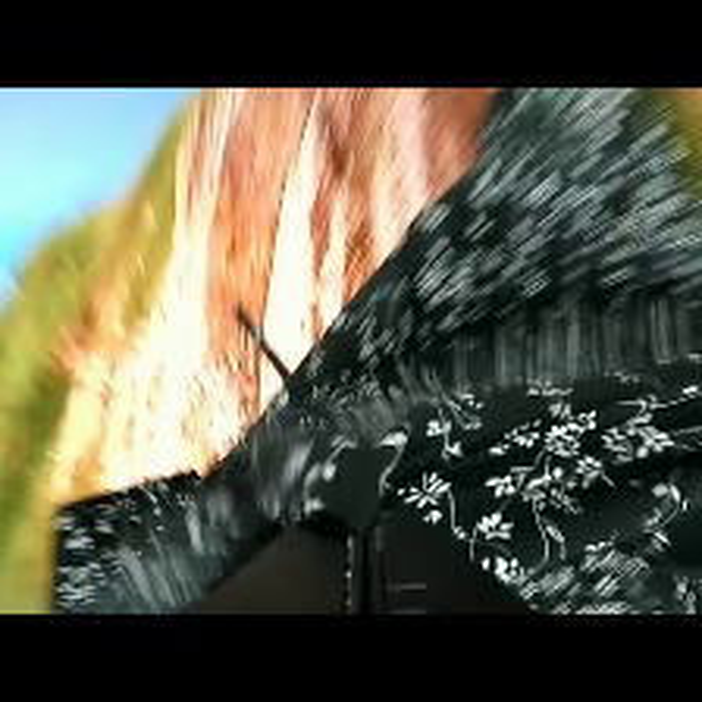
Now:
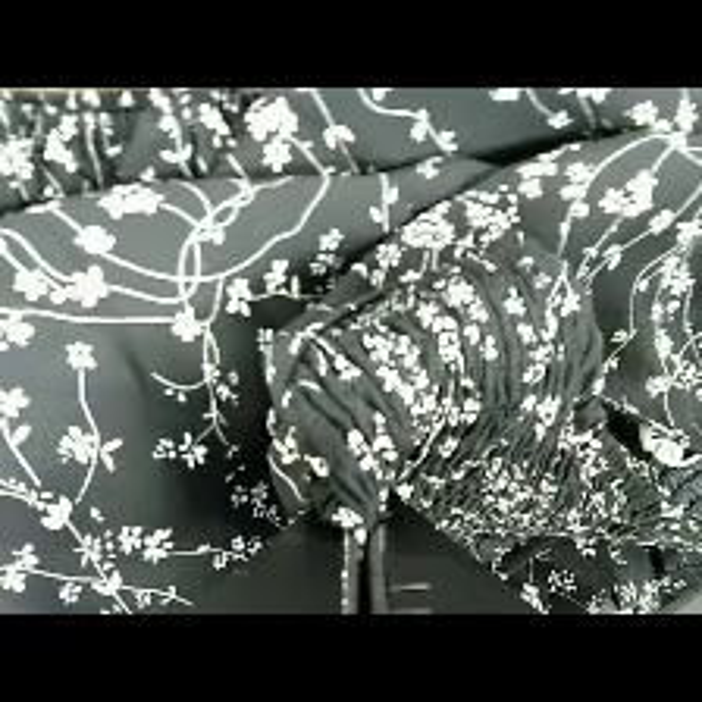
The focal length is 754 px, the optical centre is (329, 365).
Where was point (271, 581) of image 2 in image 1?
on the gripper
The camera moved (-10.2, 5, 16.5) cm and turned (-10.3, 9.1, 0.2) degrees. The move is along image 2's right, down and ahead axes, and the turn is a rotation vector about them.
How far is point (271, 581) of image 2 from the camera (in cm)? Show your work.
In image 1: it moves with the camera, so can't triangulate
Depth by eye ≈ 9.9 cm
